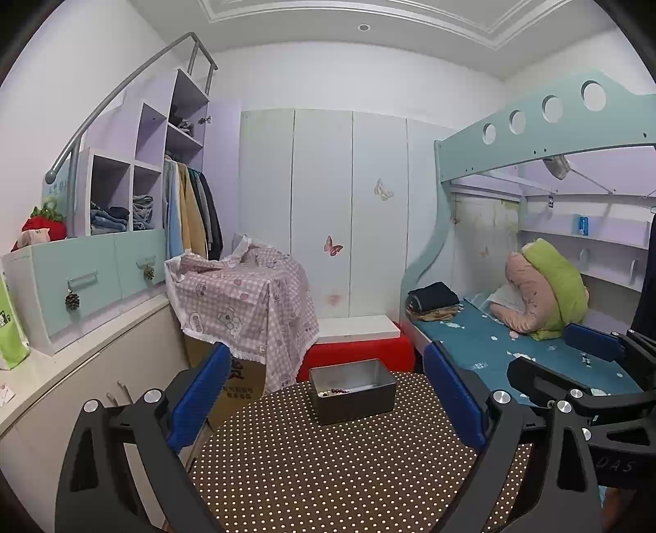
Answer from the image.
In terms of distance to the camera, between point (385,255) and point (274,427) the larger belongs to point (385,255).
The camera's distance to point (475,105) comes out to 1.56 metres.
By my estimate, point (243,82) is 1.39 metres from the camera.
